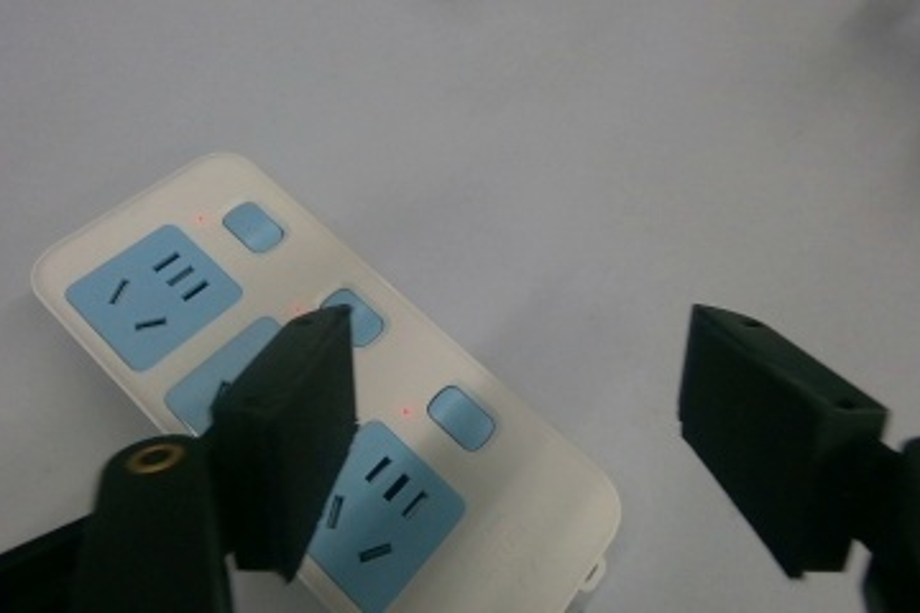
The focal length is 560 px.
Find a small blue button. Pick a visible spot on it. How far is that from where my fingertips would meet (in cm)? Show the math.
Where the fingertips would meet: pixel (517, 343), depth ≈ 11.4 cm
Small blue button: pixel (461, 417), depth ≈ 15.5 cm
Ahead = object depth - fingertip depth = 15.5 - 11.4 = 4.1 cm
Right of the fingertips ≈ -1.2 cm
Down from the fingertips ≈ 2.3 cm
Total distance = sqrt(ahead^2 + right^2 + down^2) = sqrt(4.1^2 + (-1.2)^2 + 2.3^2) = 4.9 cm
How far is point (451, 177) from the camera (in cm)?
22.4
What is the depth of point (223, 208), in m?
0.167
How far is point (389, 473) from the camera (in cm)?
14.5
